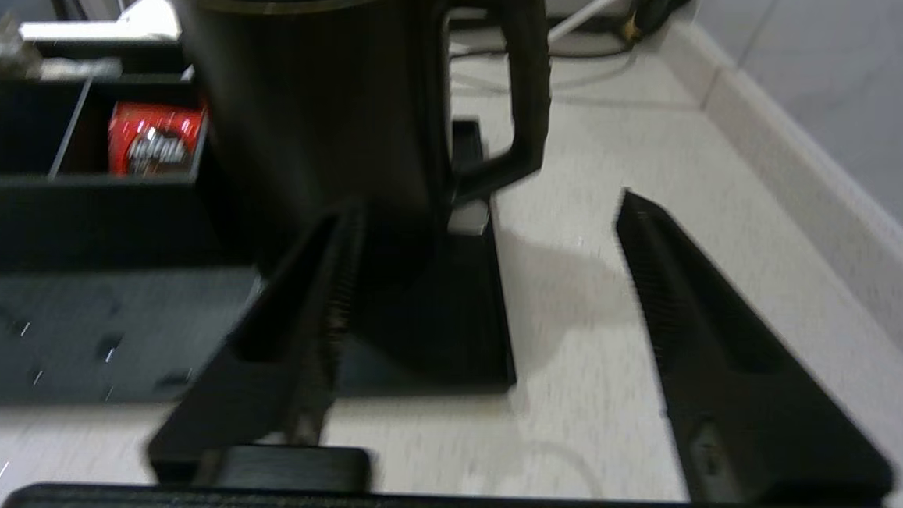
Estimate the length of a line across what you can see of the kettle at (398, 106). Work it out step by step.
Physical size ≈ 16.1 cm
Opposite edges: (208, 106), (549, 106)
Apparent size = 549 - 208 = 341 px
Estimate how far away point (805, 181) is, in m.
0.37
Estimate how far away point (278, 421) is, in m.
0.07
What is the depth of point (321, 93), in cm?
21.3
